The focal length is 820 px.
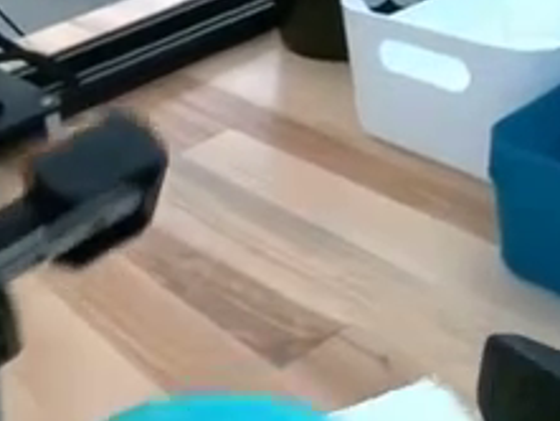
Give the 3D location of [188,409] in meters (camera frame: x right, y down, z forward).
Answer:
(-0.025, 0.054, 0.224)

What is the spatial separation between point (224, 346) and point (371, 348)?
0.205 ft

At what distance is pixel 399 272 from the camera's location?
409 millimetres

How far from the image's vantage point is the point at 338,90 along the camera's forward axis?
22.91 inches

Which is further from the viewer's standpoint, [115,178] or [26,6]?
[26,6]

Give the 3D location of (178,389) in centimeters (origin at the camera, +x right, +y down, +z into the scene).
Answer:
(-4.3, 7.5, 34.6)

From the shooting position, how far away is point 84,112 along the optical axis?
58.0 cm

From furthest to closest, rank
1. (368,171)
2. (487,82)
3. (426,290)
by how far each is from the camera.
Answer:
1. (368,171)
2. (487,82)
3. (426,290)

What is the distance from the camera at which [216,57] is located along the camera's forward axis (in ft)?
2.12

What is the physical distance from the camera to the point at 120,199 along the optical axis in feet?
0.72

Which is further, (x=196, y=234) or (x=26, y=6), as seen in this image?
(x=26, y=6)

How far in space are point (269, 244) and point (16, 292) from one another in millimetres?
133

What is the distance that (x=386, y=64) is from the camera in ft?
1.59

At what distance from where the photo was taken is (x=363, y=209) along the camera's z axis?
1.494ft

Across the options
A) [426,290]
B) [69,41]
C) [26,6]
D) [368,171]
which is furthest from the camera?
[26,6]

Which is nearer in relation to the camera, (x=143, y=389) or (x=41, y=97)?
(x=143, y=389)

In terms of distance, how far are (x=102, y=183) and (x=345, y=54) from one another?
0.44 m

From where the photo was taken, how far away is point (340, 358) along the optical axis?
0.36 m

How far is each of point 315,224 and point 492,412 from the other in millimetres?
334

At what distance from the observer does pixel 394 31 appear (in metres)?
0.47

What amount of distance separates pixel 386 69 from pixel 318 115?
0.247 ft

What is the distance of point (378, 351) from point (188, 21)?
1.326 feet

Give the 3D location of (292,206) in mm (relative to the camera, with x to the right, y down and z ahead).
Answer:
(5, -2, 461)
